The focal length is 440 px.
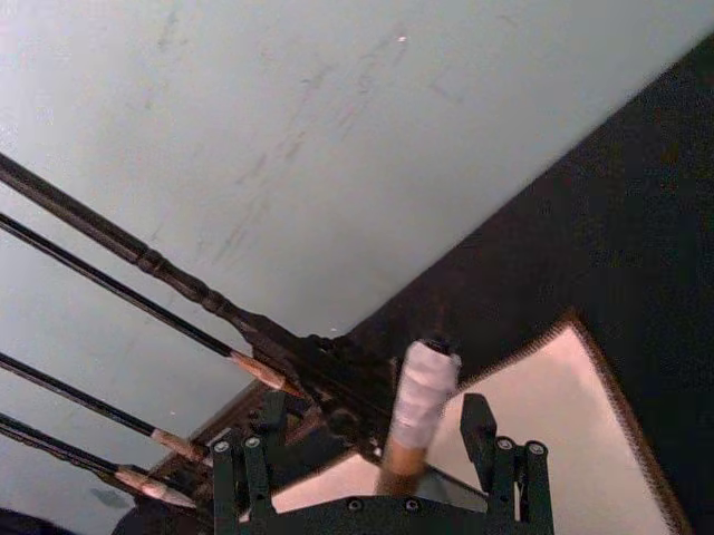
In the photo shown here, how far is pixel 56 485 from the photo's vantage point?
0.774 meters

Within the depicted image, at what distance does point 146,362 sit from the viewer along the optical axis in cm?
54.7

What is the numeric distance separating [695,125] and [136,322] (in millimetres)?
536

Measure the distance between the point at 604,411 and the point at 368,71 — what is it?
26.6 cm

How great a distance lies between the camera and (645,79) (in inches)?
12.28

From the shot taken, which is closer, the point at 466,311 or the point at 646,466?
the point at 646,466

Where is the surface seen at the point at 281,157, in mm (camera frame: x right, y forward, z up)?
(-61, 368, 93)

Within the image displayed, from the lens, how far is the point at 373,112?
1.117ft

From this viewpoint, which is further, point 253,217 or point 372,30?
point 253,217

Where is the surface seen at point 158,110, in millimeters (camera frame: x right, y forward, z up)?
(-157, 351, 126)

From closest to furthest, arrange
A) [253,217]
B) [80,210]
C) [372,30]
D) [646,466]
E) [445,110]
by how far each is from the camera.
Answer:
1. [646,466]
2. [80,210]
3. [372,30]
4. [445,110]
5. [253,217]

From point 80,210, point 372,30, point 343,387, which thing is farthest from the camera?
point 372,30

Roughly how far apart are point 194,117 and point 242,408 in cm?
23.1

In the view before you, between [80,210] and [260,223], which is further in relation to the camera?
[260,223]

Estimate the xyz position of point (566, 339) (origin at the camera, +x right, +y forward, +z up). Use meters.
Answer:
(0.117, 0.241, -0.040)

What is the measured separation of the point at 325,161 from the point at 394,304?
156mm

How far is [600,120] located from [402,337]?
0.764 ft

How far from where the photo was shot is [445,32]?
30.4cm

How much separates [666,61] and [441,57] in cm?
15.7

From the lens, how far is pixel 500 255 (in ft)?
1.111

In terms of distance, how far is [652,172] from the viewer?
0.858 feet

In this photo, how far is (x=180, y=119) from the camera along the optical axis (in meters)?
0.354

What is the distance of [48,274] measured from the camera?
1.536ft
